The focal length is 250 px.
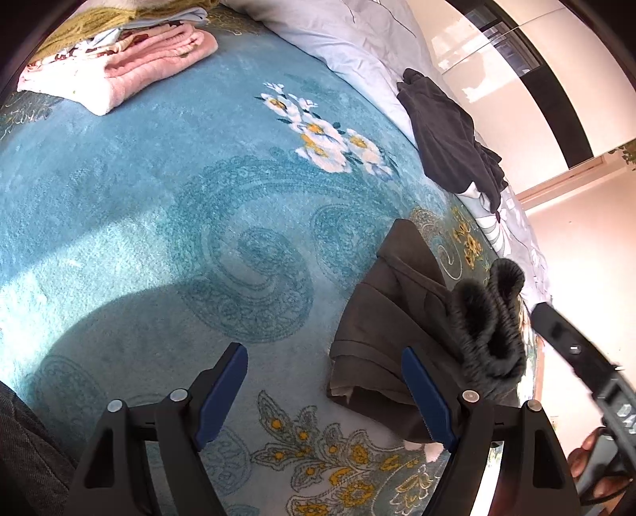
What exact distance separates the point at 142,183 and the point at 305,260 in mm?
161

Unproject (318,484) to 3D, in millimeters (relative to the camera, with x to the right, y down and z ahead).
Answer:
(-2, 176, 153)

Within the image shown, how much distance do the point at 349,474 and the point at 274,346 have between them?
0.464 ft

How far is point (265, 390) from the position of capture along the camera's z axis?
16.1 centimetres

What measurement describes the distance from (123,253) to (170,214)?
0.049m

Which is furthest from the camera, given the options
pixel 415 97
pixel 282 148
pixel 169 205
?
pixel 415 97

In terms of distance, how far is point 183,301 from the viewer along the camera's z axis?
0.149m

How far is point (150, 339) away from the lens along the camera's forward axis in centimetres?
13.0

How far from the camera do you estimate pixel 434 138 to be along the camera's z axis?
401 mm

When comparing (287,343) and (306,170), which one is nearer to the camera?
(287,343)

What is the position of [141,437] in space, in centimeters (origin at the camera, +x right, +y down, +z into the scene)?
(-6.3, 5.6, 5.4)

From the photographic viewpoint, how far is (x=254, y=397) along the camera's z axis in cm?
15.5

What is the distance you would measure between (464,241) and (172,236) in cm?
46.8

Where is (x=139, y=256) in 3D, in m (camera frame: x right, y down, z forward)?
(-0.130, -0.015, 0.140)

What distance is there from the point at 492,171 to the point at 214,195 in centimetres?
60.6

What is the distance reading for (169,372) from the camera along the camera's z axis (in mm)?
130

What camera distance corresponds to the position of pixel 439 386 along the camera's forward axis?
7.9 cm

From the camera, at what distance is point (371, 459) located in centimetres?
18.5

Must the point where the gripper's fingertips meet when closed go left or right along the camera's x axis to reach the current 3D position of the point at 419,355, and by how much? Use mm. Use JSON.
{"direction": "right", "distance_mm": 45}

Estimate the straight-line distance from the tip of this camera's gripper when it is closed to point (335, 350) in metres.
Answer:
0.066

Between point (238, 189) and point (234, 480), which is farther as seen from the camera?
point (238, 189)

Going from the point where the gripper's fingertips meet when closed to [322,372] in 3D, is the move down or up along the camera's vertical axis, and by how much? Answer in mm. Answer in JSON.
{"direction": "down", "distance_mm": 42}

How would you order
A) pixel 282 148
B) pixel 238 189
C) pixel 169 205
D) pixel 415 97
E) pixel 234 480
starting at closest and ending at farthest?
pixel 234 480 < pixel 169 205 < pixel 238 189 < pixel 282 148 < pixel 415 97

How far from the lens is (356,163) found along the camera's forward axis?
0.986 ft

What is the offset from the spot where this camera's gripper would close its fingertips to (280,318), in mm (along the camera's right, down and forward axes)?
(-31, -4, 54)

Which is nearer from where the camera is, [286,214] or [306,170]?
[286,214]

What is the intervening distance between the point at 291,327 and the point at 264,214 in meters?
0.100
